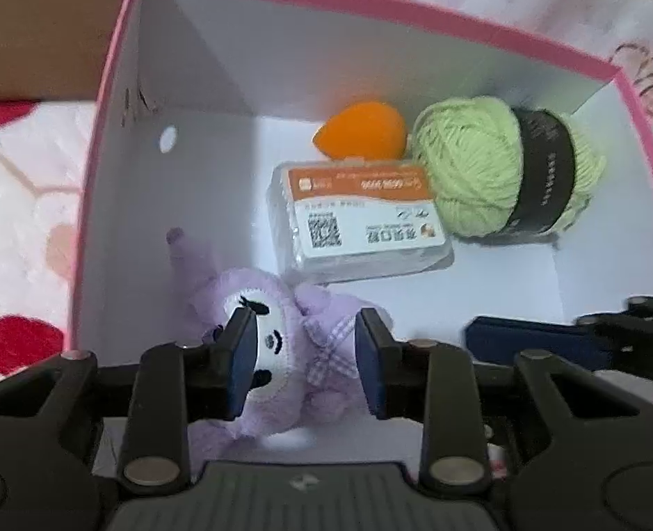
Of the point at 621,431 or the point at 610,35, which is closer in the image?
the point at 621,431

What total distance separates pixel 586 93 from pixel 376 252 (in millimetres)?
169

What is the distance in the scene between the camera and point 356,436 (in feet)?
0.824

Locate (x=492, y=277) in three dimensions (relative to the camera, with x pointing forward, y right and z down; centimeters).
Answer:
(30.9, 10.0, 0.8)

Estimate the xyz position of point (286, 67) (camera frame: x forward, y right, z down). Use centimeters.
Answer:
(25.6, -2.0, -10.1)

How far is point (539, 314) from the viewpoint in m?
0.313

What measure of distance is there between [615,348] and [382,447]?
130 millimetres

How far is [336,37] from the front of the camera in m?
0.236

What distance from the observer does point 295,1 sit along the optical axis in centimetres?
21.2

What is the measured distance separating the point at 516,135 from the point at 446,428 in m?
0.218

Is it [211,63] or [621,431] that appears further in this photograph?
[211,63]

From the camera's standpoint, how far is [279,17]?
22.1 cm

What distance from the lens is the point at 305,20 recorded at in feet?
0.736

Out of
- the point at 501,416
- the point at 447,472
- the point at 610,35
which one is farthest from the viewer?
the point at 610,35

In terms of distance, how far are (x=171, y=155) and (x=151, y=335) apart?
0.100m

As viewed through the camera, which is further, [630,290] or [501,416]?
[630,290]

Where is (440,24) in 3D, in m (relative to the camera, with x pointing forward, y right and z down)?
(0.230, 0.056, -0.115)

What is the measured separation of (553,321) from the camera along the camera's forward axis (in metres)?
0.315

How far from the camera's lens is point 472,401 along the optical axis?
0.083 meters

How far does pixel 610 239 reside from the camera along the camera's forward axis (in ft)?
0.936

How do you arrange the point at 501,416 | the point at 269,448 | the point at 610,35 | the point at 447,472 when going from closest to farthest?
the point at 447,472, the point at 501,416, the point at 269,448, the point at 610,35

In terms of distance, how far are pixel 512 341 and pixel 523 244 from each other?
0.519 feet

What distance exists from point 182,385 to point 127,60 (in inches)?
6.55
